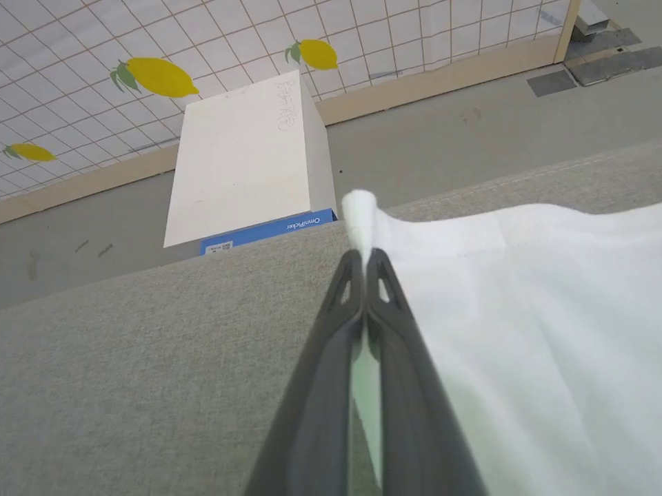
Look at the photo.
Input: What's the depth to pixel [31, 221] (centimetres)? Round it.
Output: ~88 centimetres
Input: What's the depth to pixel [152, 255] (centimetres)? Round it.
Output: ~70 centimetres
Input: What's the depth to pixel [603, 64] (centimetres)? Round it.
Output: ~57 centimetres
